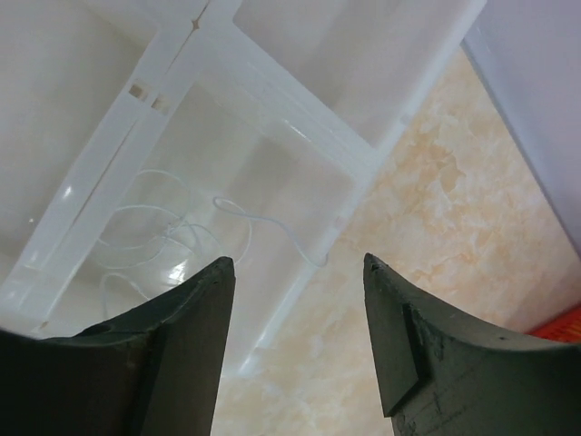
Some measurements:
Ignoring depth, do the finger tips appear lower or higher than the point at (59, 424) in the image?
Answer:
higher
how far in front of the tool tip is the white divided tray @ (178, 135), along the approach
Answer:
10 cm
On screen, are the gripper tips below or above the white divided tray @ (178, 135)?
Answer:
below
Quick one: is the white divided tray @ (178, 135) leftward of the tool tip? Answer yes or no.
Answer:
yes
